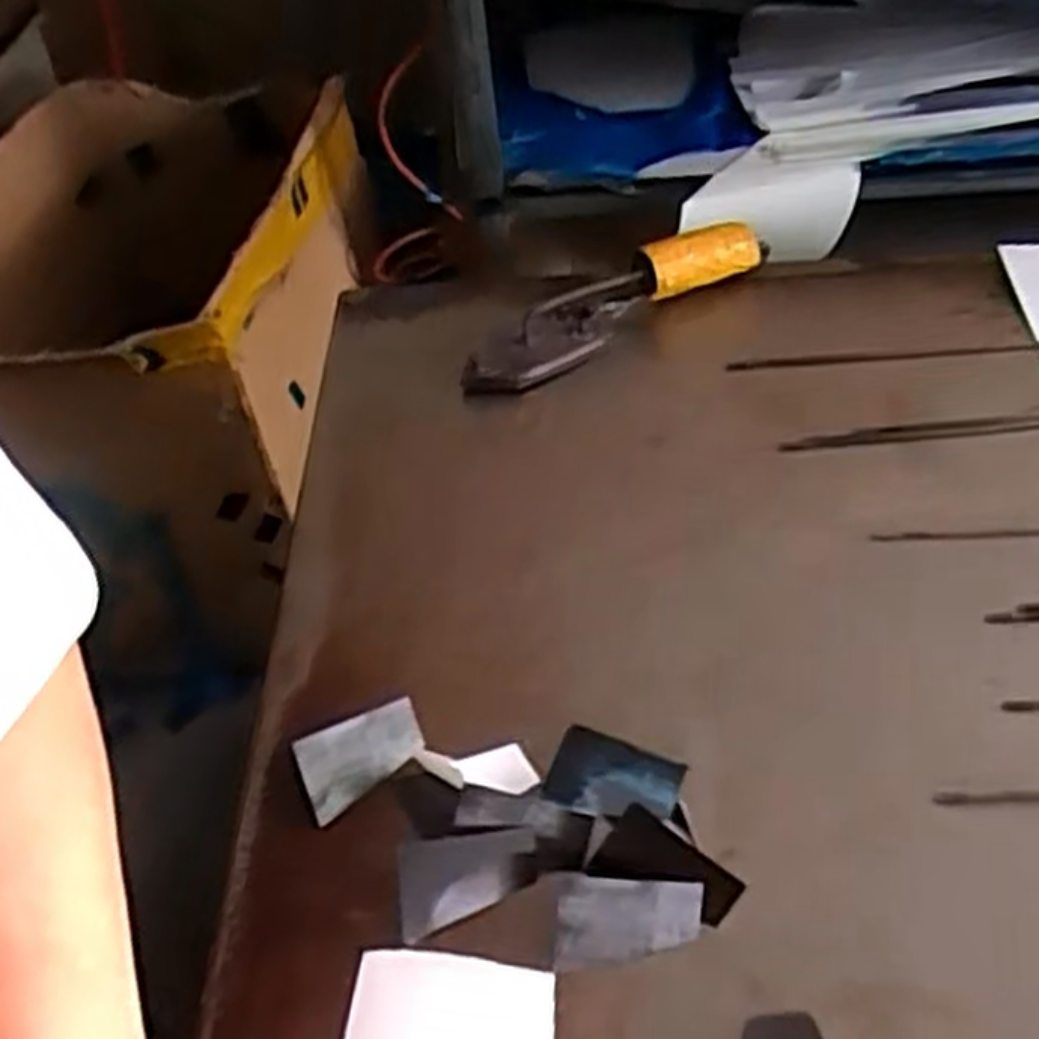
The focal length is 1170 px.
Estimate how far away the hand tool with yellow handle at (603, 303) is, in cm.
80.1
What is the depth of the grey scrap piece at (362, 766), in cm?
56.1
